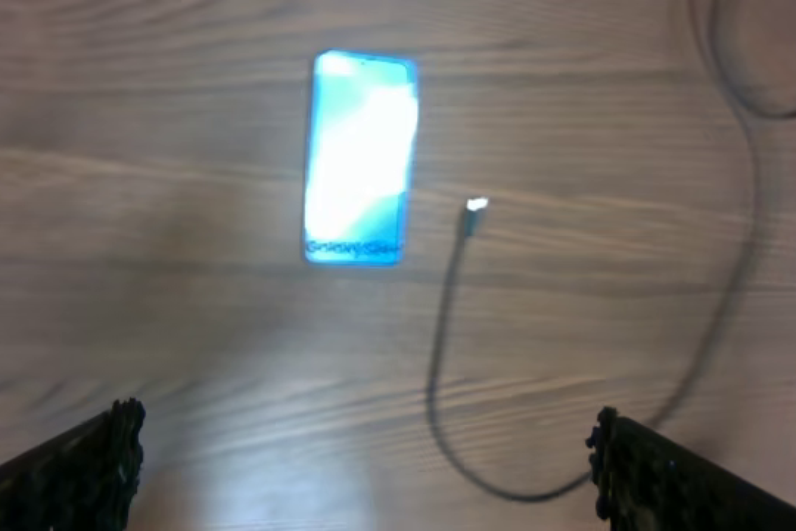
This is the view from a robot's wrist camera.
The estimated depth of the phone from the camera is 35.7 cm.
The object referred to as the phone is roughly 15.6 cm long.
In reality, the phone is 7.8 cm wide.
